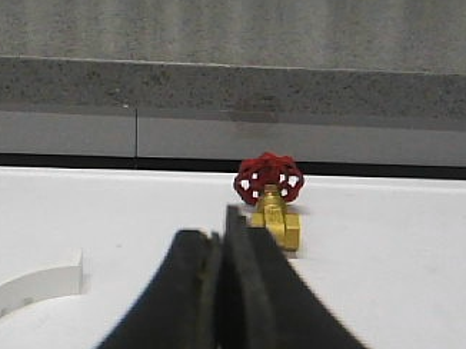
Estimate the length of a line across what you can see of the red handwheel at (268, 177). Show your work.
Real size ≈ 5.1 cm
Endpoints: (235, 181), (302, 174)
Size in the image = √((302 - 235)² + (181 - 174)²) = 67 px
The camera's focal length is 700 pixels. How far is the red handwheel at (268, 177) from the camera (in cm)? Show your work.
Depth = focal length × real size / size in the image = 700 × 5.1 / 67 = 53.3 cm
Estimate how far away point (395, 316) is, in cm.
42.7
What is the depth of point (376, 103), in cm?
57.2
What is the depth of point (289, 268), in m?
0.107
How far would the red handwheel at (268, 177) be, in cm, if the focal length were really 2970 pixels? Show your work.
Depth = focal length × real size / size in the image = 2970 × 5.1 / 67 = 226.1 cm
